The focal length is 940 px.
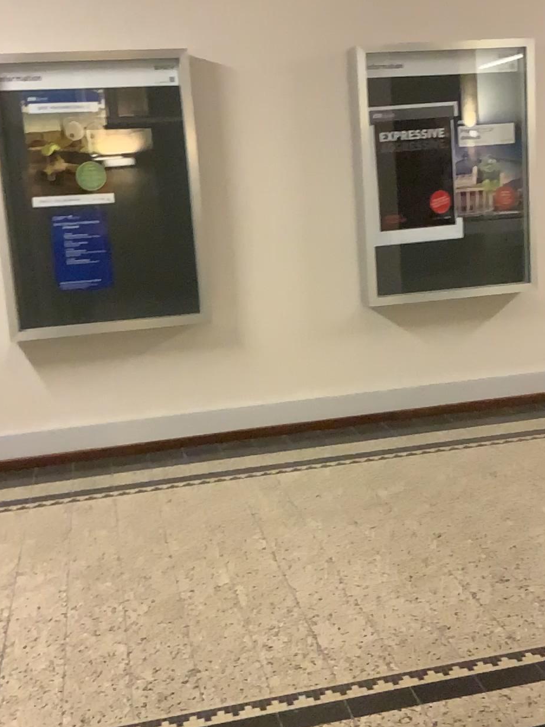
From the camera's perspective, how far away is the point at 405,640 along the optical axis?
121 inches

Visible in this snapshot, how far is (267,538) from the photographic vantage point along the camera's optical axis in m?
4.03

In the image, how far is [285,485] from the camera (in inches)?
184

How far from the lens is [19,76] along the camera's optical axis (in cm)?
501

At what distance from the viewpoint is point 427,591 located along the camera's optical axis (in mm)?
3410

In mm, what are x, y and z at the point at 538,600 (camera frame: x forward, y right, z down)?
(3275, 927, 823)

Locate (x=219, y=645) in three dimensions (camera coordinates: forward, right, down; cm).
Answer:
(313, -17, 91)

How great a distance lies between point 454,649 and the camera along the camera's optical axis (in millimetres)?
2986

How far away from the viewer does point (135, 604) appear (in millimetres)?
3478

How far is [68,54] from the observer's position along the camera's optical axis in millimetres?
4993

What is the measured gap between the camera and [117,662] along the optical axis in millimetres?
3061
